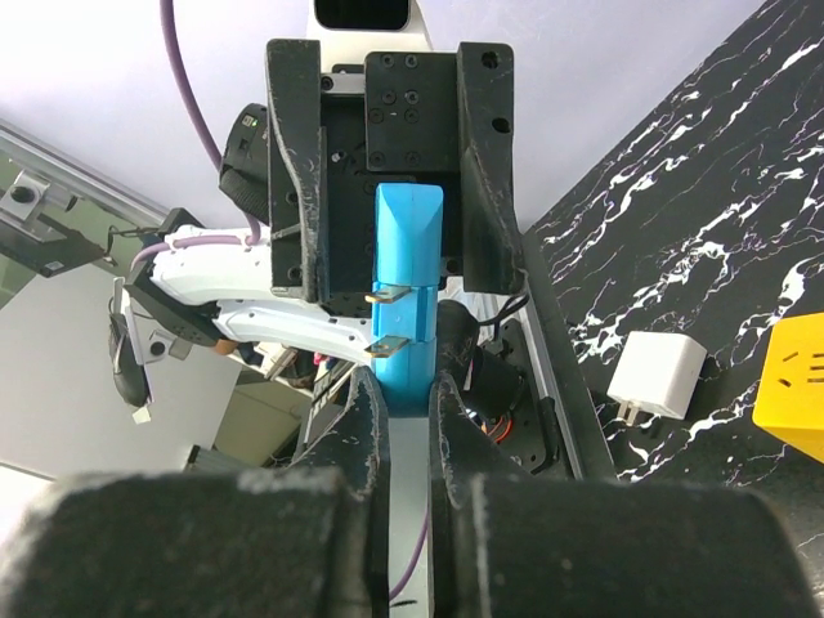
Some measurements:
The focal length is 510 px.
**Question:** Imagine walking toward the camera from a point far beyond both objects along its line of sight. Which would you reach first, the white plug or the yellow cube adapter?
A. the yellow cube adapter
B. the white plug
**Answer:** B. the white plug

**Question:** To hold on to the white plug for as long as possible while panning, which way should the camera go, right or left?
A. right
B. left
**Answer:** A. right

**Question:** To touch the yellow cube adapter, would the camera have to travel farther than the white plug is from it?
A. yes
B. no
**Answer:** B. no

**Question:** Suppose the picture is rotated 360 degrees. Which side of the gripper would the white plug then be on, right or left?
A. left
B. right
**Answer:** B. right

